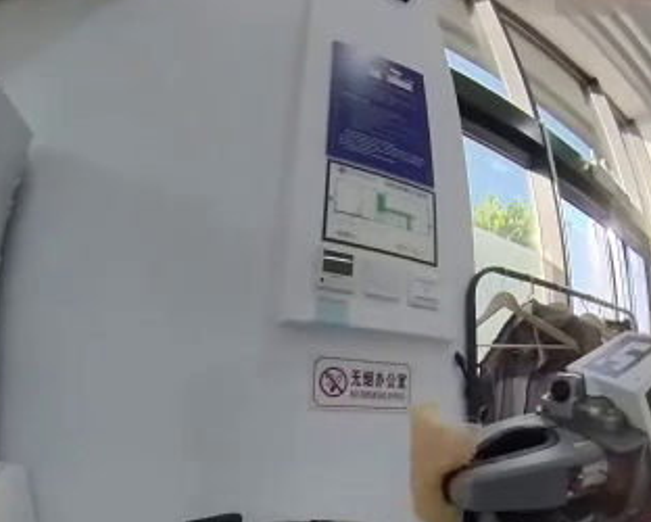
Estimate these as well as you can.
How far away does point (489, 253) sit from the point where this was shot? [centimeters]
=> 141.3 cm
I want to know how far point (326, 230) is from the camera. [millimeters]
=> 715 mm
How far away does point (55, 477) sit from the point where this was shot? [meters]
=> 0.387 m
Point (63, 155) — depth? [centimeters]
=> 60.7 cm
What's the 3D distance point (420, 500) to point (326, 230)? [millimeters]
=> 604 mm
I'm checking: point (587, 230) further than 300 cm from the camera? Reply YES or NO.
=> NO
